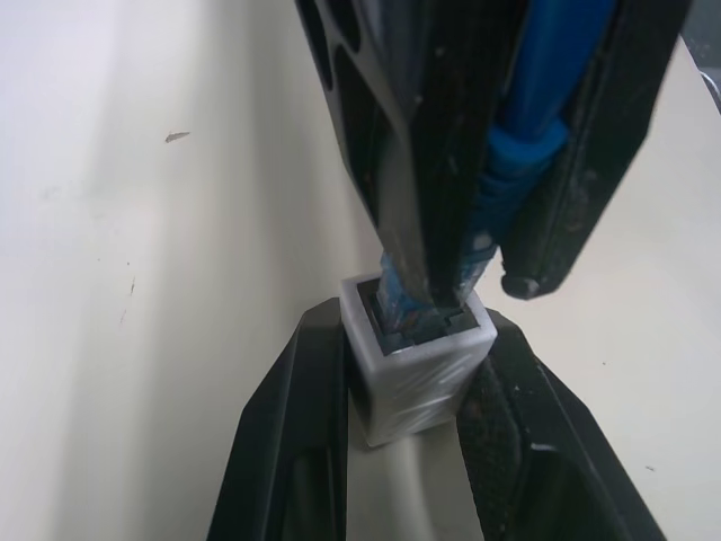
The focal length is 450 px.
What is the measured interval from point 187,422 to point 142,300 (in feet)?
0.105

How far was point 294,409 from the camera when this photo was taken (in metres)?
0.062

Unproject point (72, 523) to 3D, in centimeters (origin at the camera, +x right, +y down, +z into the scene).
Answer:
(-5.4, 4.7, 8.2)

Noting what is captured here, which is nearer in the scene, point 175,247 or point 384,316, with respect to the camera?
point 384,316

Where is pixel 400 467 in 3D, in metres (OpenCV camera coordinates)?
(0.008, 0.039, 0.088)

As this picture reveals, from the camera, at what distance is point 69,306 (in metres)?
0.103

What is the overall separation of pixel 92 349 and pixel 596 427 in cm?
10.0

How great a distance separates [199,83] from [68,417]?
10.4 cm

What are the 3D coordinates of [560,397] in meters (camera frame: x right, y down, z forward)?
(0.030, 0.019, 0.066)

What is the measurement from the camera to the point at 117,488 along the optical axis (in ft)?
0.280

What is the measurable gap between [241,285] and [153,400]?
32 mm

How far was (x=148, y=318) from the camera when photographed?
0.102 metres

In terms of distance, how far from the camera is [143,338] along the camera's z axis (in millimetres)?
100

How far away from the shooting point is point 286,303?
105 mm

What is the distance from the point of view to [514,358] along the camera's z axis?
0.072m

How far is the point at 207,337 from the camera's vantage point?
101 millimetres

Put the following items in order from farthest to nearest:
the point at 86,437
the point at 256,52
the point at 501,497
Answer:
the point at 256,52 → the point at 86,437 → the point at 501,497

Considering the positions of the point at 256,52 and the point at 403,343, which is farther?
the point at 256,52

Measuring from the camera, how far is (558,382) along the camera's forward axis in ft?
0.223

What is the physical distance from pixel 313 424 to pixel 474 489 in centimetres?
3.4

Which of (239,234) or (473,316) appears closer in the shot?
(473,316)

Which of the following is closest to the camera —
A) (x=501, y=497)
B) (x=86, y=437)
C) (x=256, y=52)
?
(x=501, y=497)

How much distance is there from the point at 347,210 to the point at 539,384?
0.227 ft
